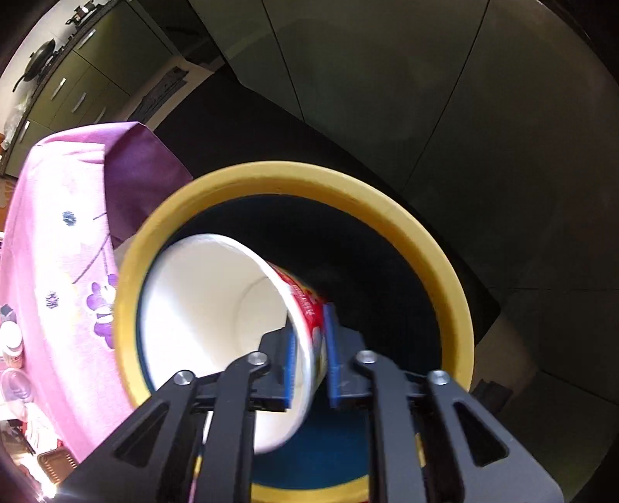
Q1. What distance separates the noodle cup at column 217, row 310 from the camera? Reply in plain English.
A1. 15.7 cm or so.

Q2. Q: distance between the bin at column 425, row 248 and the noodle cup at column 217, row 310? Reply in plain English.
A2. I get 13.7 cm.

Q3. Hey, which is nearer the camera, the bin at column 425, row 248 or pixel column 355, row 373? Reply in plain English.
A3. Pixel column 355, row 373 is in front.

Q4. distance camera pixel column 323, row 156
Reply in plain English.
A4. Around 75.8 cm.

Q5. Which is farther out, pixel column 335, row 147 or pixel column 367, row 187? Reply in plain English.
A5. Pixel column 335, row 147, it's more distant.

